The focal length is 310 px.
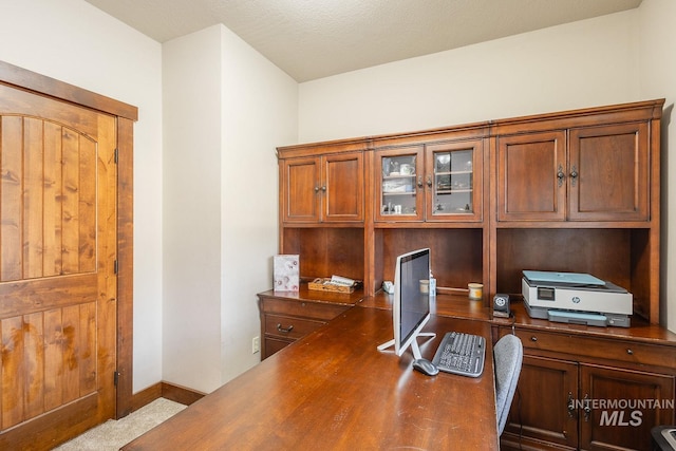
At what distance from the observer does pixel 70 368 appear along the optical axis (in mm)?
2021

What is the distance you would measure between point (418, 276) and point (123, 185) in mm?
2192

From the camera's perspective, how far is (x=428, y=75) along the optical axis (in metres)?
2.76

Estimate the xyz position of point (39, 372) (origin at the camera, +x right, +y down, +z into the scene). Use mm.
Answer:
(-1791, 881, 1879)

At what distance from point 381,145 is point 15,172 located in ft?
7.66

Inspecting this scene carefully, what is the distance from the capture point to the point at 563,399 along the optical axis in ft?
6.02

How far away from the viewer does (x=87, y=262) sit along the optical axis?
6.95 ft

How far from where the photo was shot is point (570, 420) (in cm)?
181

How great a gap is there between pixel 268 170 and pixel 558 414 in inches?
106

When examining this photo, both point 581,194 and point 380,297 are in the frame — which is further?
point 380,297

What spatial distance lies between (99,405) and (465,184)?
9.91ft

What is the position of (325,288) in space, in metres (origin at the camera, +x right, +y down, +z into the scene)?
(-0.11, 0.56, 2.76)

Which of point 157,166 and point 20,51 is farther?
point 157,166

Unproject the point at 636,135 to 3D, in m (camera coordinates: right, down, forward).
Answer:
(1.78, -0.54, 1.87)

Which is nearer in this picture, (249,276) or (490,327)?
(490,327)

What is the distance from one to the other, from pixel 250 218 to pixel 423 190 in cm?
142

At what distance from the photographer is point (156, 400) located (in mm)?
2514

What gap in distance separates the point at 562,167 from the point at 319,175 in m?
1.78

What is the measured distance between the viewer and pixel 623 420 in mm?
1727

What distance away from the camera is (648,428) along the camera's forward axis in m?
1.68

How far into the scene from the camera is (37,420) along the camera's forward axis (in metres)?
1.86
